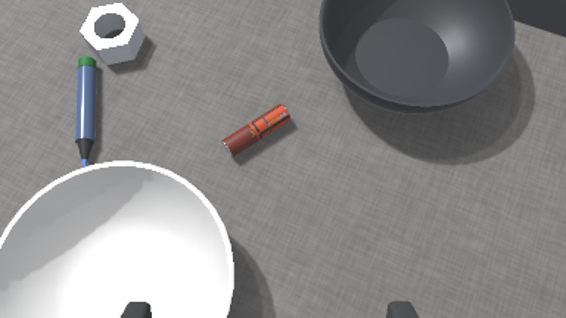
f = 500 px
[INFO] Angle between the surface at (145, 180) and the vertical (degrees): 27°
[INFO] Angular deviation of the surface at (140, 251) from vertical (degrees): 90°
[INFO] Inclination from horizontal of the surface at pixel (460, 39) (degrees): 36°
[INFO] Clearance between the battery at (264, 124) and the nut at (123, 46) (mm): 102 mm
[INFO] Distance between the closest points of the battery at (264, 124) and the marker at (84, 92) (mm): 91 mm
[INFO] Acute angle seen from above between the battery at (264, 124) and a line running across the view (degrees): 36°
